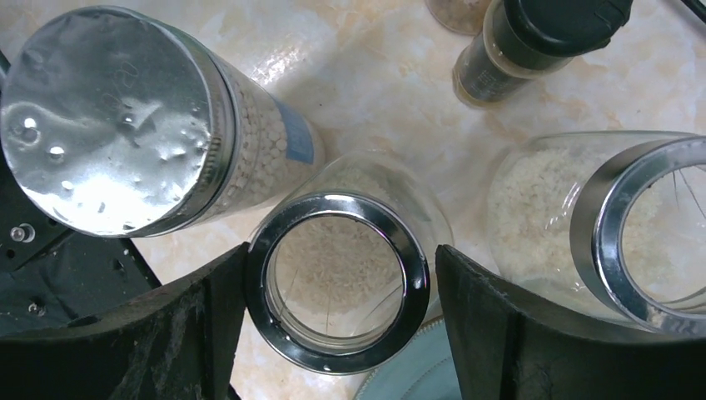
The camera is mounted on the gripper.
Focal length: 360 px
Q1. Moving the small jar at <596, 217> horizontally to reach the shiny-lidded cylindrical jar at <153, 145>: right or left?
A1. left

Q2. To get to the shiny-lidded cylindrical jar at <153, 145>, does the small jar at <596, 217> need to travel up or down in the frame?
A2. up

